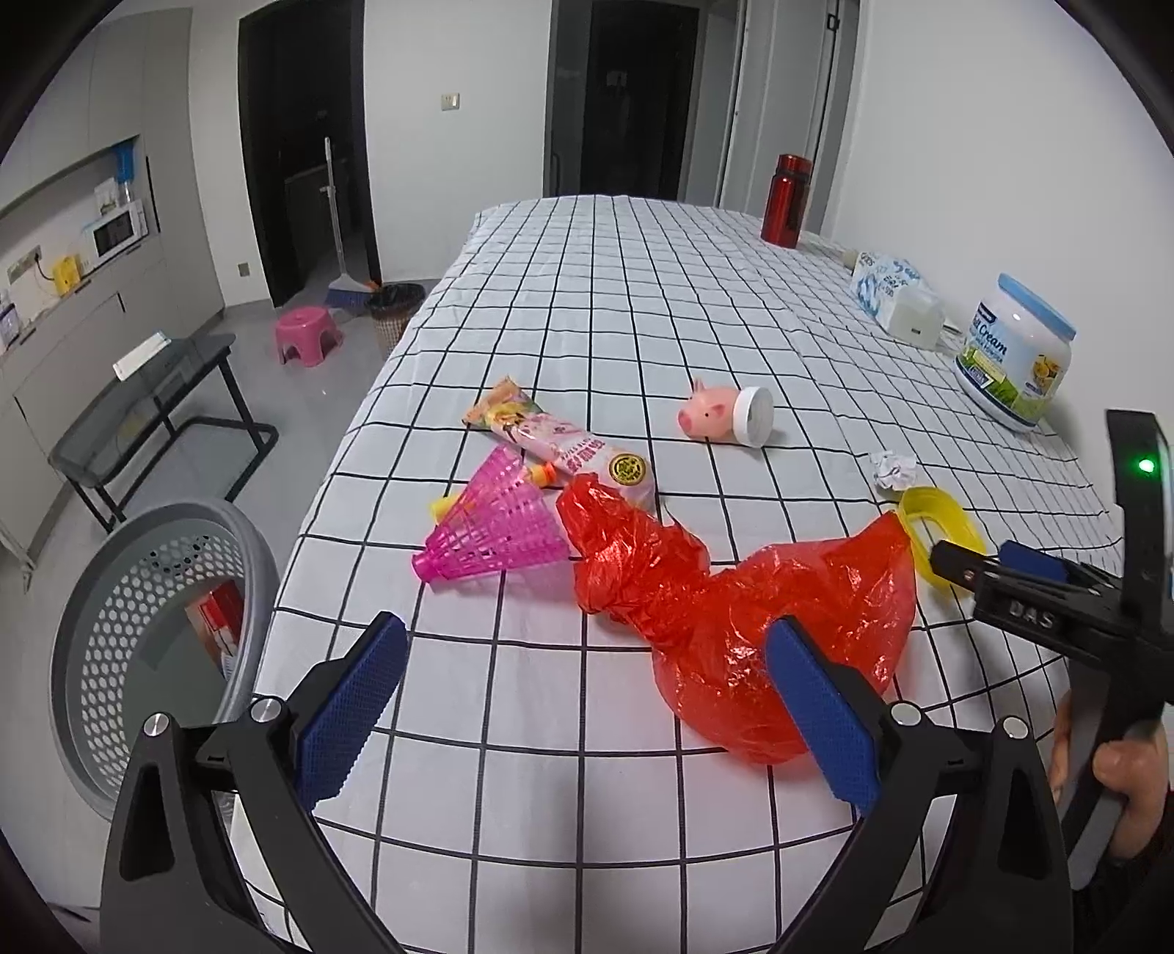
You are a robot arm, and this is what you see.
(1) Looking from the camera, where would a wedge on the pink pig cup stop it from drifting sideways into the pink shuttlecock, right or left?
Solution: left
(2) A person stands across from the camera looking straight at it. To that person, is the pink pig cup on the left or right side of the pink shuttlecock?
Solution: left
